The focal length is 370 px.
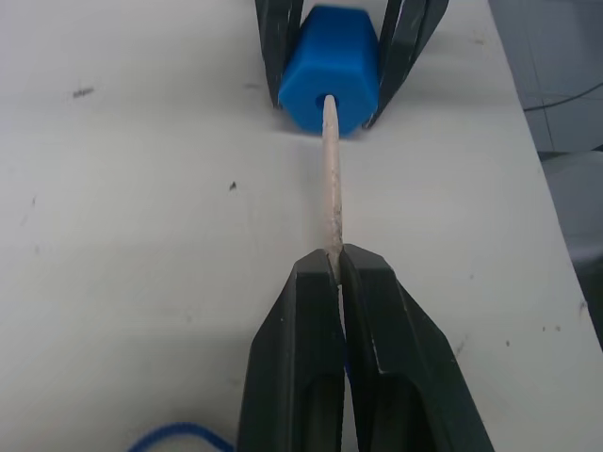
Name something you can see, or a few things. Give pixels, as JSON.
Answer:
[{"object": "thin dark-blue lace", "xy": [182, 428]}]

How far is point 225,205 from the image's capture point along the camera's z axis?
123 mm

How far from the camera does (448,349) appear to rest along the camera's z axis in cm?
6.5

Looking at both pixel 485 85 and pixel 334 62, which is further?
pixel 485 85

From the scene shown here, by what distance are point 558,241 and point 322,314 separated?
97 mm

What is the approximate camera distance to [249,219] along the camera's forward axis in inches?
4.72

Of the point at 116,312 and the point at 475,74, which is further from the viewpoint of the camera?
the point at 475,74

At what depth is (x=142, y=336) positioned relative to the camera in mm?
103

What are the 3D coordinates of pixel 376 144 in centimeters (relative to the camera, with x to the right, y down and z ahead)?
(2.7, -3.0, 13.6)

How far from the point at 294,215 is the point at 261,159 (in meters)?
0.026

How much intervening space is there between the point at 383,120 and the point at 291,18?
1.96 inches

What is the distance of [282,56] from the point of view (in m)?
0.121

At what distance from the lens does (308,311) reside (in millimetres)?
67

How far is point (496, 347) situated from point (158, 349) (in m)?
0.095

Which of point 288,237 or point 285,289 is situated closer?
point 285,289

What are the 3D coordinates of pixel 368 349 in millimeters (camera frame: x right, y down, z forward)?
(11, 21, 62)

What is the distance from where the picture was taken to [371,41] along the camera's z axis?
4.81 inches

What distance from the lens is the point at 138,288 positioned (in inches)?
4.33
